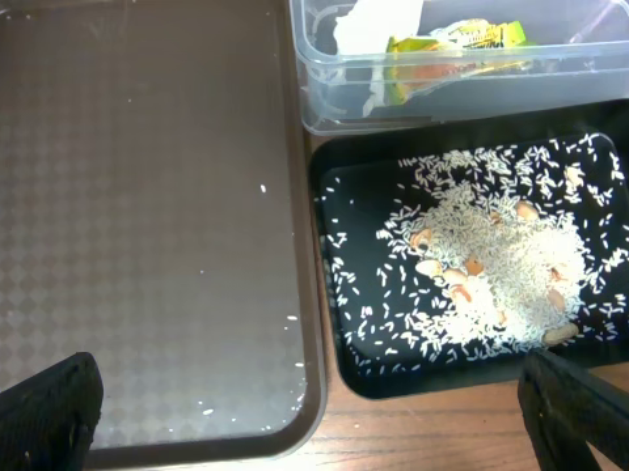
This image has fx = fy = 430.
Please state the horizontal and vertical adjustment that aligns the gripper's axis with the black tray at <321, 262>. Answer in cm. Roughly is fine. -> Go 1 centimeter right and 9 centimeters down.
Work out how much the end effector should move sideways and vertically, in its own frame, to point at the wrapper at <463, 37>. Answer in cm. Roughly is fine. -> You'd move 13 centimeters right and 7 centimeters up.
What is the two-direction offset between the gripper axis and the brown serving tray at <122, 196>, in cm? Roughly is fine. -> Go 15 centimeters left and 5 centimeters down.
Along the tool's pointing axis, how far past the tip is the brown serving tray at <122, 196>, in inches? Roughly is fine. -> Roughly 10 inches.
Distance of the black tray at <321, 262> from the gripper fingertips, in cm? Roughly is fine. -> 24 centimeters in a straight line.
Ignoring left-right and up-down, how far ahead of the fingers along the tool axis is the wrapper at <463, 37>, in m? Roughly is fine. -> 0.31 meters from the fingertips.
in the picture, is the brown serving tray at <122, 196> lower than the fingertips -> No.
